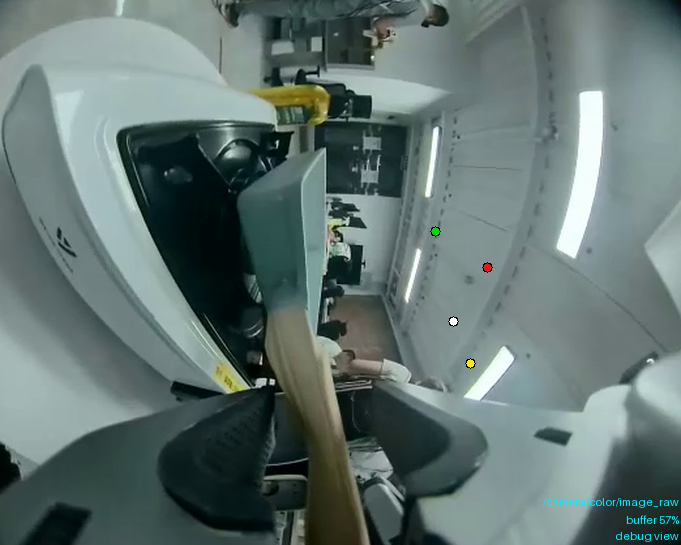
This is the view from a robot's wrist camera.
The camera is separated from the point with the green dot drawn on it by 12.0 ft.
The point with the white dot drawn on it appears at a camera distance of 9.8 ft.
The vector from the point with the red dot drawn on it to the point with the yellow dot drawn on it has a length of 4.4 ft.
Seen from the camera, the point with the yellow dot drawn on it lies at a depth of 7.8 ft.
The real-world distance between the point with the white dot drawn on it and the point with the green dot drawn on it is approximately 5.7 ft.
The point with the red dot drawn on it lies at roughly 7.6 ft from the camera.
